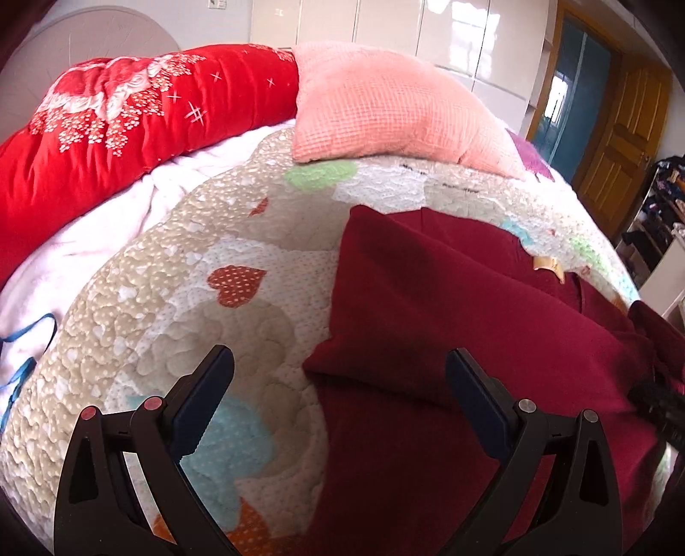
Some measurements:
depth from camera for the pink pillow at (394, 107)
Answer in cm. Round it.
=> 29 centimetres
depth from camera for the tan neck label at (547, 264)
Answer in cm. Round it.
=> 22 centimetres
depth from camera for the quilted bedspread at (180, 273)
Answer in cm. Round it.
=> 19 centimetres
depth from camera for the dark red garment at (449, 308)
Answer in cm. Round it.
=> 16 centimetres
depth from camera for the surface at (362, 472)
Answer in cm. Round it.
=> 10 centimetres
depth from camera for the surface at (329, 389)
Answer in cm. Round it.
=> 14 centimetres
